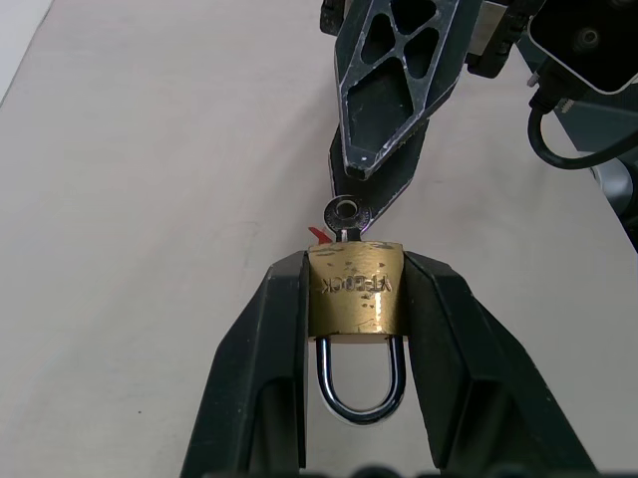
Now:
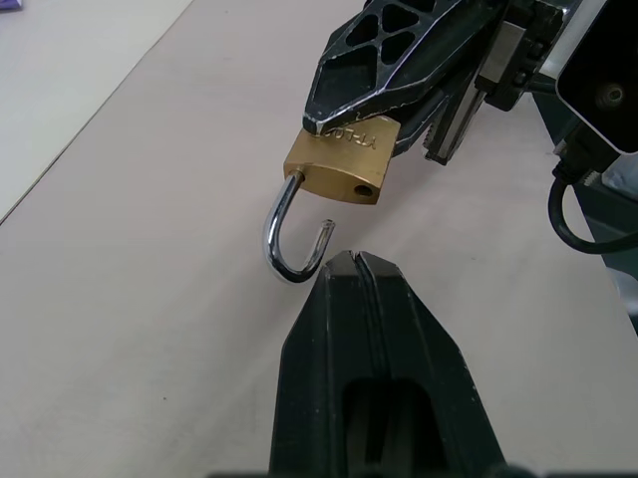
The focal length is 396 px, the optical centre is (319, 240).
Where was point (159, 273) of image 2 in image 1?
[109, 275]
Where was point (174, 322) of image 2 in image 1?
[135, 322]
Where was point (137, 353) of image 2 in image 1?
[103, 364]
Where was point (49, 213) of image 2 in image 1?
out of view
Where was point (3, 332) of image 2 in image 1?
out of view
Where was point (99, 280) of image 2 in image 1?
[46, 298]
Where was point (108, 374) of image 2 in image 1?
[78, 393]
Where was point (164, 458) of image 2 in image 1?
[155, 461]
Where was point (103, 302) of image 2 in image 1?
[56, 320]
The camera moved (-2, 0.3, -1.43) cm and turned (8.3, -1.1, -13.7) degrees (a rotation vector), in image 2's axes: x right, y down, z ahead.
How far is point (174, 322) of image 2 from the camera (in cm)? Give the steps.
In image 1: (135, 322)
Lens distortion: small
With the camera's turn undone = (135, 322) rotated by (-8.3, 1.1, 13.7) degrees = (117, 335)
Disparity in x = 117 - 174 = -57 px
Pixels from centre = 117 - 319 = -202 px
Depth = (focal length · move right - pixels from centre · move ahead) / disparity = (396 · (-2) - (-202) · (-1.43)) / (-57) = (-792 - 288.86) / (-57) = -1080.86 / (-57) = 19.0 cm
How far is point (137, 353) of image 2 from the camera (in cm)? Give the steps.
In image 1: (103, 364)
Lens distortion: small
With the camera's turn undone = (103, 364) rotated by (-8.3, 1.1, 13.7) degrees = (72, 371)
Disparity in x = 72 - 137 = -65 px
Pixels from centre = 72 - 319 = -247 px
Depth = (focal length · move right - pixels from centre · move ahead) / disparity = (396 · (-2) - (-247) · (-1.43)) / (-65) = (-792 - 353.21) / (-65) = -1145.21 / (-65) = 17.6 cm
